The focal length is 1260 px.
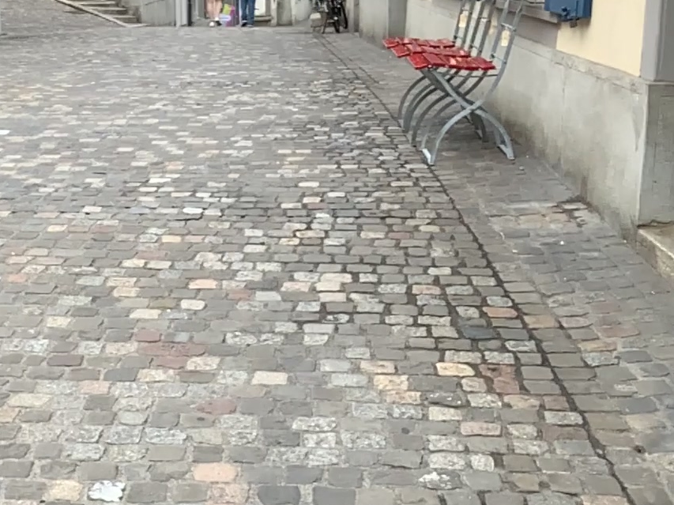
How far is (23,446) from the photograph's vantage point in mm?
3068

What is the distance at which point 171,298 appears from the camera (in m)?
4.17

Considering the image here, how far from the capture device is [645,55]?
14.8ft

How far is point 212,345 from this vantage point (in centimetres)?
377

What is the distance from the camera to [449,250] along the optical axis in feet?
15.6

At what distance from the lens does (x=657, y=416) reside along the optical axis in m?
3.32

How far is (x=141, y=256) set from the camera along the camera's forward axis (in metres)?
4.62

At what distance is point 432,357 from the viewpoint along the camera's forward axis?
3715 millimetres
